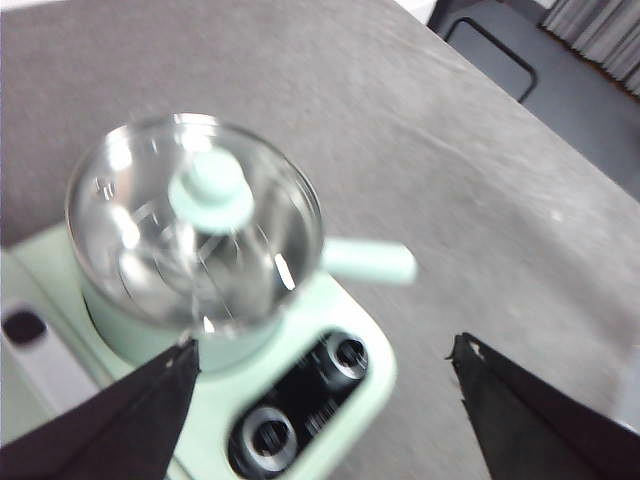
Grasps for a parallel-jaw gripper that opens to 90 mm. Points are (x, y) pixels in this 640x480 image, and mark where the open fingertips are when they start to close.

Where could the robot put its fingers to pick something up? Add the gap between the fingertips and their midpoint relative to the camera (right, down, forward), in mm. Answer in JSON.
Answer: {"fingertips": [[149, 195], [267, 215]], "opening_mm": 72, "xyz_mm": [-73, -22, 282]}

